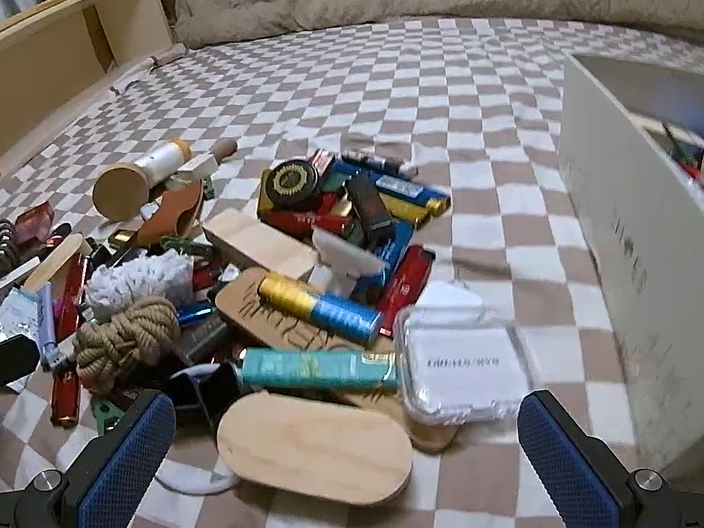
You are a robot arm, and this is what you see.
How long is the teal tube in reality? 88 mm
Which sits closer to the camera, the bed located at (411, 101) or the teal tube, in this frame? the teal tube
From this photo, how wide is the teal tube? 21 mm
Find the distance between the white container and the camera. 144 mm
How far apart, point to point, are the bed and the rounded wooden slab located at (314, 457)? 457 mm
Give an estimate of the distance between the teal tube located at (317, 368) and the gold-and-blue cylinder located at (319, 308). 39 mm
